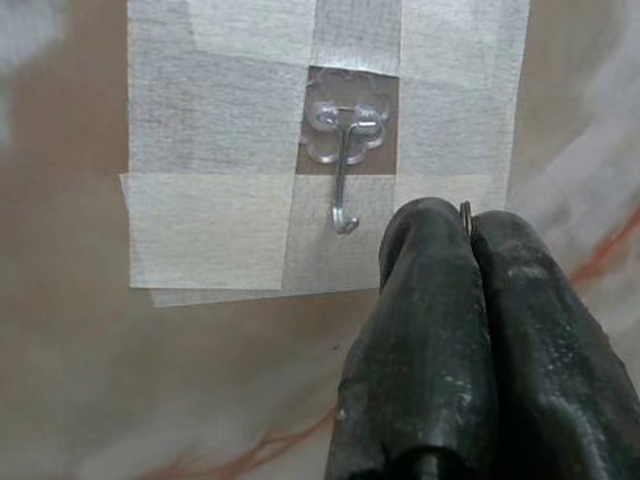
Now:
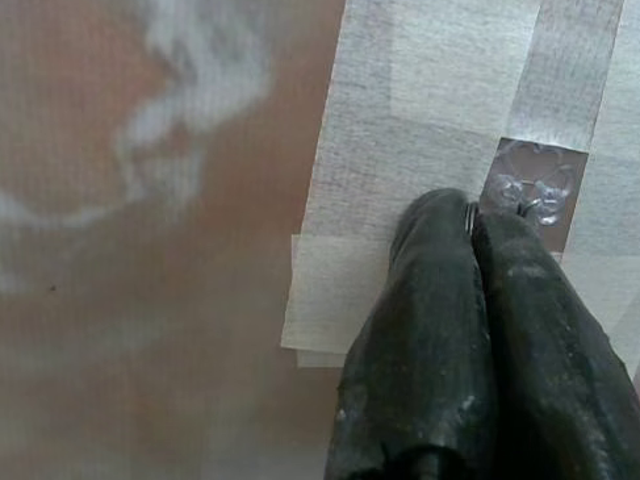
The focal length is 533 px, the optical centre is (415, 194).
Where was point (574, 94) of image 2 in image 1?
[374, 21]
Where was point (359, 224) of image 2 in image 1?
[185, 158]
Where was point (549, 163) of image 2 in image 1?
[363, 88]
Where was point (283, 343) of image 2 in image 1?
[132, 284]
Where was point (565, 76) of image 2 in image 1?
[362, 5]
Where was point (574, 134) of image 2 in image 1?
[382, 60]
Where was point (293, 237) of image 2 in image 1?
[121, 176]
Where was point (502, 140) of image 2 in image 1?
[311, 68]
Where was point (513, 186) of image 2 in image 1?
[328, 110]
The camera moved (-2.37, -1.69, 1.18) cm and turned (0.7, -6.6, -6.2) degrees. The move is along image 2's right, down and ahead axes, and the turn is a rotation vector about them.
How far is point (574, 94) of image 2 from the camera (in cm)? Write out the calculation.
Match in image 1: (374, 21)
Lens distortion: small
Corrected for the turn = (374, 21) rotated by (-0.7, 6.6, 6.2) degrees = (454, 28)
Shift in x = 454 - 574 = -120 px
Pixels from centre = 454 - 415 = 39 px
Depth = (focal length * move right - pixels from centre * move ahead) / shift = (533 * (-2.37) - 39 * 1.18) / (-120) = (-1263.21 - 46.02) / (-120) = -1309.23 / (-120) = 10.9 cm
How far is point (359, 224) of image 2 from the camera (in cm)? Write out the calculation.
Match in image 1: (185, 158)
Lens distortion: small
Corrected for the turn = (185, 158) rotated by (-0.7, 6.6, 6.2) degrees = (259, 145)
Shift in x = 259 - 359 = -100 px
Pixels from centre = 259 - 415 = -156 px
Depth = (focal length * move right - pixels from centre * move ahead) / shift = (533 * (-2.37) - (-156) * 1.18) / (-100) = (-1263.21 - (-184.08)) / (-100) = -1079.13 / (-100) = 10.8 cm
